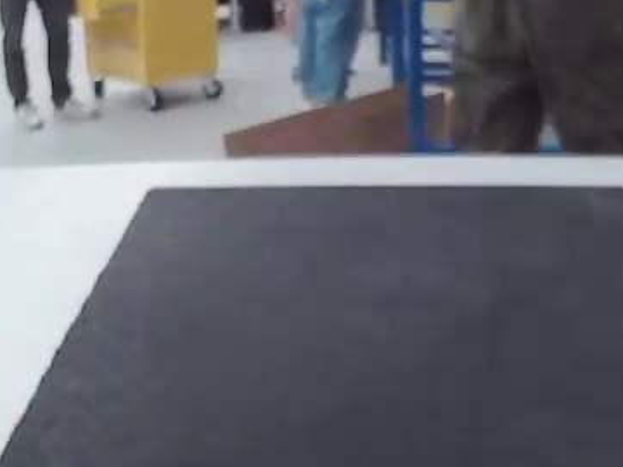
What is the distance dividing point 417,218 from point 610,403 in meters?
0.36

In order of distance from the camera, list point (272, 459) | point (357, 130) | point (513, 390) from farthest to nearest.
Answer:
point (357, 130)
point (513, 390)
point (272, 459)

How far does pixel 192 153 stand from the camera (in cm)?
381.4

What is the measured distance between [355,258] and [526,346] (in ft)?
0.67

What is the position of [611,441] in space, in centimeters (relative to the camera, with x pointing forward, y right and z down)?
(51.7, 17.2, 11.9)

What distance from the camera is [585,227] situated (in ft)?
2.86

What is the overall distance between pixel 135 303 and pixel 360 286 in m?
0.17

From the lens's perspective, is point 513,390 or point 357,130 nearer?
point 513,390

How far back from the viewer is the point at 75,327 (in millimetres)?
681

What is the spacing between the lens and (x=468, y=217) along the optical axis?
2.949ft

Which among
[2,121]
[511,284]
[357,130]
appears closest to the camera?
[511,284]

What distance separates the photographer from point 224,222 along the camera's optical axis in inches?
35.34

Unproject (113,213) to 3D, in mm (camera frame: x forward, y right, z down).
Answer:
(934, -197, -21)

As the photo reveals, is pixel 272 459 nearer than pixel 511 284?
Yes

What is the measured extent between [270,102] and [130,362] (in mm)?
4007

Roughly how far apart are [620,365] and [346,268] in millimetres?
255

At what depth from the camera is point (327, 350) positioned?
2.099 feet

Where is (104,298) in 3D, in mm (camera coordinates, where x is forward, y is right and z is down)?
(733, -162, 50)

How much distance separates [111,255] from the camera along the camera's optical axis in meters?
0.82

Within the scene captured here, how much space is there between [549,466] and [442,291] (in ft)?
0.83

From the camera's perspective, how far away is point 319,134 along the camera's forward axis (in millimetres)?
2968

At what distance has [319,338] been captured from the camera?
659mm

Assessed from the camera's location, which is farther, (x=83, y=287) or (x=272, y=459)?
(x=83, y=287)
